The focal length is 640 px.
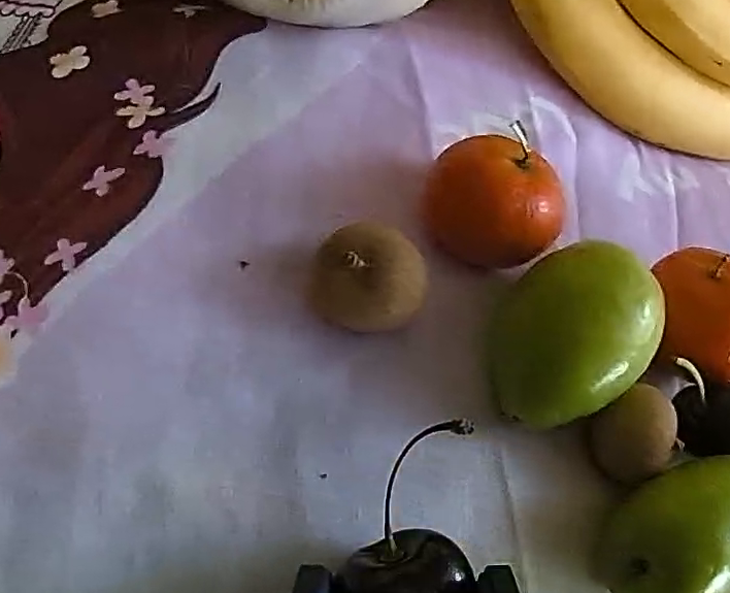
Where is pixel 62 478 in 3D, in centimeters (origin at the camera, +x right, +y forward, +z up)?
(-6.7, 12.4, -3.7)

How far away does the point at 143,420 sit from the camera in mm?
134

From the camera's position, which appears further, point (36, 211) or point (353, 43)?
point (353, 43)

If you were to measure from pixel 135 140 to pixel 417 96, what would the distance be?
8.6cm

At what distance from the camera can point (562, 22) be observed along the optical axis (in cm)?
19.3

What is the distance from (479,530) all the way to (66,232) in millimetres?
127

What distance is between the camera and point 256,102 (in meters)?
0.181

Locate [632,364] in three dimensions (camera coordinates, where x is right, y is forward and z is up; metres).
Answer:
(0.063, 0.140, -0.014)

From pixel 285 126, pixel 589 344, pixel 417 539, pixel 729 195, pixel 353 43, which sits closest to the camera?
pixel 417 539

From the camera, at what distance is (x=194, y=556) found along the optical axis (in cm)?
12.3

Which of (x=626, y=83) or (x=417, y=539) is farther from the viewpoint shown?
(x=626, y=83)

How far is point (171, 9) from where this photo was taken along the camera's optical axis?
0.195m

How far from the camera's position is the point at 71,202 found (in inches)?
6.08

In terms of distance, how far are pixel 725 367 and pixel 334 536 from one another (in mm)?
117

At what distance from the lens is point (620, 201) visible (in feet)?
0.656

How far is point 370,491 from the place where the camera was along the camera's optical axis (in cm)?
13.8

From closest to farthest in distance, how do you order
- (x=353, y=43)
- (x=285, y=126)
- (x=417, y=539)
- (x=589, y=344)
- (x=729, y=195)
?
(x=417, y=539) → (x=589, y=344) → (x=285, y=126) → (x=353, y=43) → (x=729, y=195)

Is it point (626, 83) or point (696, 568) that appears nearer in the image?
point (696, 568)

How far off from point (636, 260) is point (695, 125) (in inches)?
4.09

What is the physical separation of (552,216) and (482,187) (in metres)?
0.021

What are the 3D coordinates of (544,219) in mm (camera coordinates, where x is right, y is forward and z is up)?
(46, 158, 21)

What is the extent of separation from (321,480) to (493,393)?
0.163 feet

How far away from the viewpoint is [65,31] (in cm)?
18.1
